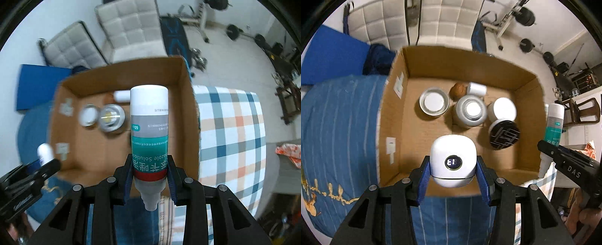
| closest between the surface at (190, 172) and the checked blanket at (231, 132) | The surface at (190, 172). |
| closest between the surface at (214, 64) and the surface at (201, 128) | The surface at (201, 128). |
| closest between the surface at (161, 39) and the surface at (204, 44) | The surface at (161, 39). |
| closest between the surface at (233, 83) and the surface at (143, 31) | The surface at (143, 31). |
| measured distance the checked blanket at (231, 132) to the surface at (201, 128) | 9 cm. |
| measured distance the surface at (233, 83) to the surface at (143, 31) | 108 cm. |
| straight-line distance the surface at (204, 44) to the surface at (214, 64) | 37 cm. |
